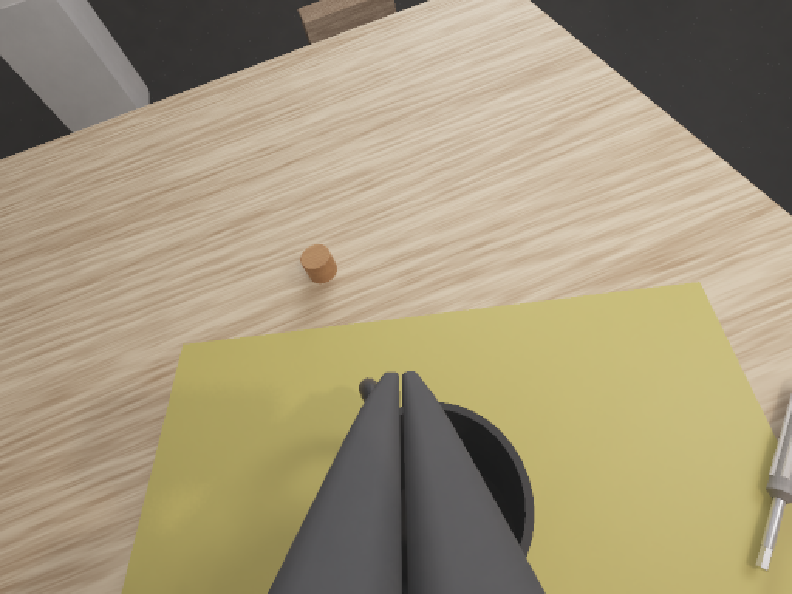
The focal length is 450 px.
<question>Which way to the cylinder at pixel [319, 263] from the tool tip, left or right?</question>
<answer>left</answer>
<question>How far to the side of the end effector does the screwdriver at pixel [778, 491] lie?</question>
<answer>18.8 cm right</answer>
<question>How far is the cylinder at pixel [319, 263] in front of your fingers, counting only the gripper's forward direction?</question>
<answer>roughly 20.7 cm</answer>
<question>Which way and how far, horizontally and vertically, to line the fingers up with point [373, 271]?</question>
<answer>2.0 cm left and 0.1 cm up</answer>
